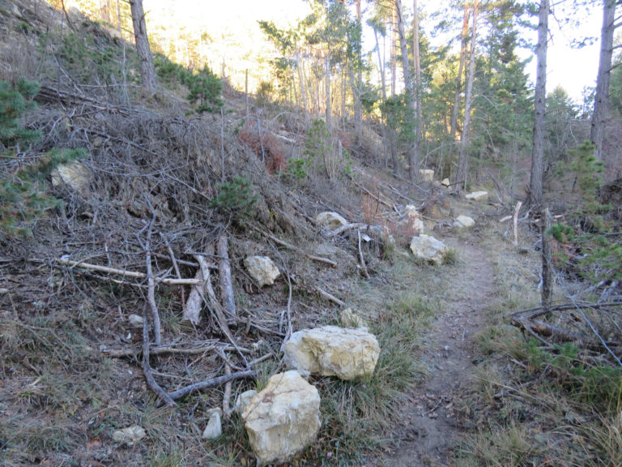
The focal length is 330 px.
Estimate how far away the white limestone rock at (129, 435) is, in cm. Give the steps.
Opposite edges: (112, 440), (145, 431)
Actual span ≈ 22.7 cm
Apparent span = sqrt((145 - 112)^2 + (440 - 431)^2) = 34 px
Distance = focal length * actual span / apparent span = 330 * 22.7 / 34 = 220.3 cm
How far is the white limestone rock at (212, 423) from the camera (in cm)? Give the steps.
Opposite edges: (218, 407), (210, 439)
Actual span ≈ 24.7 cm
Apparent span = sqrt((218 - 210)^2 + (439 - 407)^2) = 33 px
Distance = focal length * actual span / apparent span = 330 * 24.7 / 33 = 247.0 cm
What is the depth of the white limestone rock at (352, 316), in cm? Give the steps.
Opposite edges: (343, 309), (365, 327)
Actual span ≈ 35.9 cm
Apparent span = sqrt((365 - 343)^2 + (327 - 309)^2) = 28 px
Distance = focal length * actual span / apparent span = 330 * 35.9 / 28 = 423.1 cm
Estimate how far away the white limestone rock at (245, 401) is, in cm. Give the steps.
Opposite edges: (254, 389), (236, 413)
Actual span ≈ 23.5 cm
Apparent span = sqrt((254 - 236)^2 + (413 - 389)^2) = 30 px
Distance = focal length * actual span / apparent span = 330 * 23.5 / 30 = 258.5 cm
